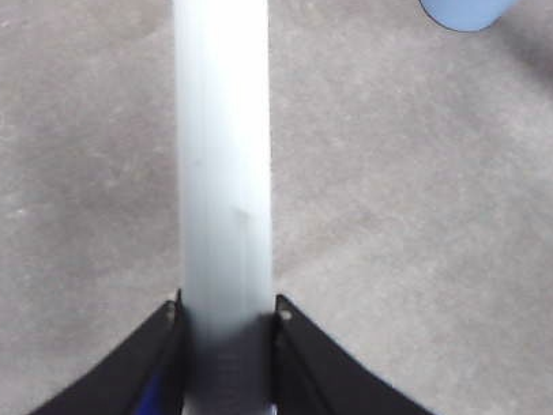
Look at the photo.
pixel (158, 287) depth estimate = 32.8 centimetres
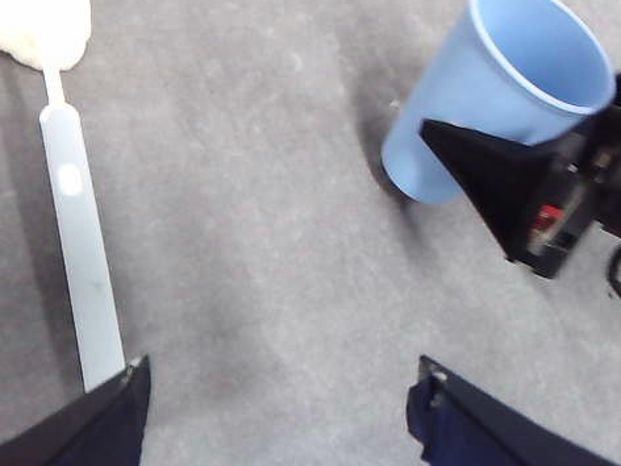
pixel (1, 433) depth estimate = 24.5 centimetres
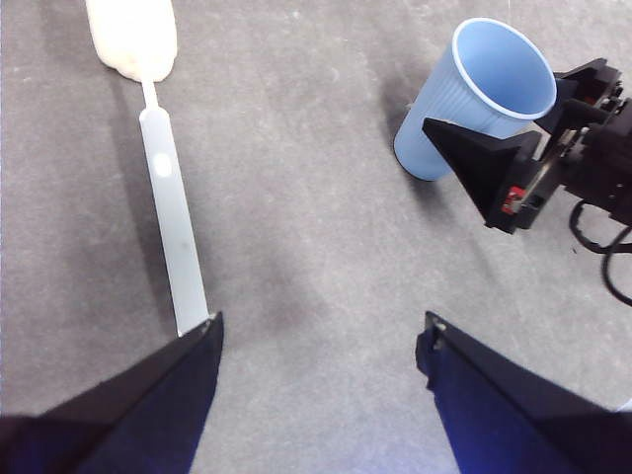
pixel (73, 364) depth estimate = 24.5 centimetres
